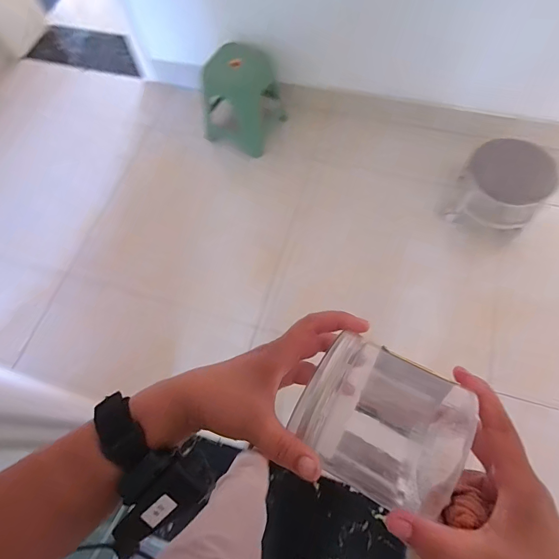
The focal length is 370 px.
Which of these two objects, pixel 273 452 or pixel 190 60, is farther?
pixel 190 60

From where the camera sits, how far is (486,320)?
4.644 feet

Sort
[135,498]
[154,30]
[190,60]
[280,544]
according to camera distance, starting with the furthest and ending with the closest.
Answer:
[190,60] → [154,30] → [280,544] → [135,498]

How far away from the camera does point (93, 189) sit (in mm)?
1768

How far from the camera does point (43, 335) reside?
54.82 inches

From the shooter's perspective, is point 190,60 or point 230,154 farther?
point 190,60

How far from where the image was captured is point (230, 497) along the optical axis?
684 mm

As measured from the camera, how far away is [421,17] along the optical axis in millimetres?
2336

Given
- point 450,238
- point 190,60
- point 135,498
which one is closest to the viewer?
point 135,498

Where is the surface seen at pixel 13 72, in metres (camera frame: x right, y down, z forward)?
(-1.318, -1.030, 1.854)

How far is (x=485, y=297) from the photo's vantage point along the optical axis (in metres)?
1.45

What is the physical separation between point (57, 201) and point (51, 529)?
5.730ft

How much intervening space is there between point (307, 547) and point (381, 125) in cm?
218.1

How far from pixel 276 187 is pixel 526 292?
1369mm

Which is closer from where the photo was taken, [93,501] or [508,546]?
[508,546]

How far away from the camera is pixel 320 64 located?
2416 millimetres

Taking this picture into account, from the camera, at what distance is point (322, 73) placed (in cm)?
244.9

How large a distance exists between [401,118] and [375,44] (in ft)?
1.89

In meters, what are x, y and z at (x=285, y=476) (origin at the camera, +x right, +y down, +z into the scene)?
(0.019, 0.603, 1.141)

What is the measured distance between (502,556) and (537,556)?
0.02 m

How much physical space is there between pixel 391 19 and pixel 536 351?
6.928 feet

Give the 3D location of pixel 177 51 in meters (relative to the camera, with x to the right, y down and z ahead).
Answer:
(-0.545, -1.223, 2.003)

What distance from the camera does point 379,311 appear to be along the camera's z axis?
56.77 inches
